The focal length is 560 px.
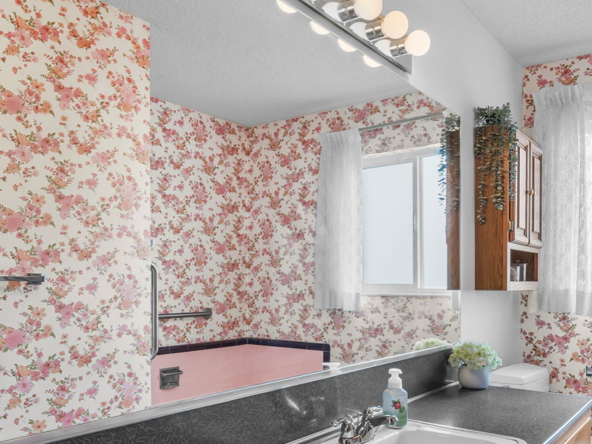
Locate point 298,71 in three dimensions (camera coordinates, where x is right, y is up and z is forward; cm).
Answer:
(2, 39, 155)

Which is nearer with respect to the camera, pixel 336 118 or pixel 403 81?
pixel 336 118

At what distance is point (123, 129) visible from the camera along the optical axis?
3.51ft

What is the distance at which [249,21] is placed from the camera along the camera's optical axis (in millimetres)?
1425

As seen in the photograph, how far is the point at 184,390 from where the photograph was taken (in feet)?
3.83

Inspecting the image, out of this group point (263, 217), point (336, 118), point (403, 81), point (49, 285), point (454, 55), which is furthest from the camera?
point (454, 55)

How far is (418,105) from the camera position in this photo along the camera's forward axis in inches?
79.4

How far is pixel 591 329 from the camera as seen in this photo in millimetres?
2731

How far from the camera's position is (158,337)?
111 centimetres

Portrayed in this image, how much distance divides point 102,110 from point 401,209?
3.53ft

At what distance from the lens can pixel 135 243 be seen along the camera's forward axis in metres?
1.07

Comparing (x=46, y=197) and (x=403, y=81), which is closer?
(x=46, y=197)

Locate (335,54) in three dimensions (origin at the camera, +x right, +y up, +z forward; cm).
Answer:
(13, 48, 169)

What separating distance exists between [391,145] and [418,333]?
67cm

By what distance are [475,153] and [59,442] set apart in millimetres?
2045

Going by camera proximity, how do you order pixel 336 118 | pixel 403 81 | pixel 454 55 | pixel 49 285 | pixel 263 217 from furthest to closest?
pixel 454 55 → pixel 403 81 → pixel 336 118 → pixel 263 217 → pixel 49 285

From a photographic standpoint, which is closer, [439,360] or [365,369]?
[365,369]

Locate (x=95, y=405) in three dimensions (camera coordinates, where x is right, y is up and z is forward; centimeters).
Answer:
(-36, -34, 102)

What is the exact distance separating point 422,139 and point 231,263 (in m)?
1.05

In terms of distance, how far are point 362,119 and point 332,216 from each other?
35cm

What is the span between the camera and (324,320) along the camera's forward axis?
5.08 feet

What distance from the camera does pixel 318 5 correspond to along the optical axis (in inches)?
64.2

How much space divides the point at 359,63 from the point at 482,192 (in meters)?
0.96
